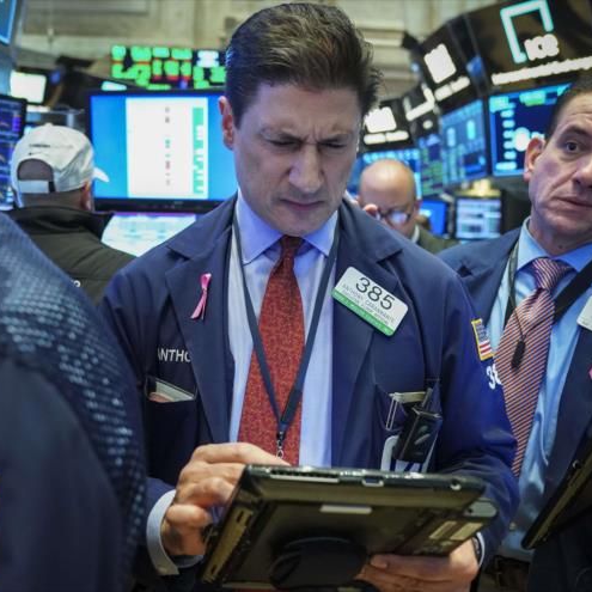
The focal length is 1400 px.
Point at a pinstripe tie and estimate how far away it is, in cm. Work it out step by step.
Location: (528, 353)
Opposite edges: (516, 475), (544, 257)
Apparent size = √((544 - 516)² + (475 - 257)²) = 220 px
Actual size ≈ 24.8 cm
Depth = focal length × actual size / apparent size = 1400 × 24.8 / 220 = 157.8 cm
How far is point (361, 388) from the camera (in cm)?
123.8
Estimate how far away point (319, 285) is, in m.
1.28
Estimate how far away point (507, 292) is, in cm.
165.7
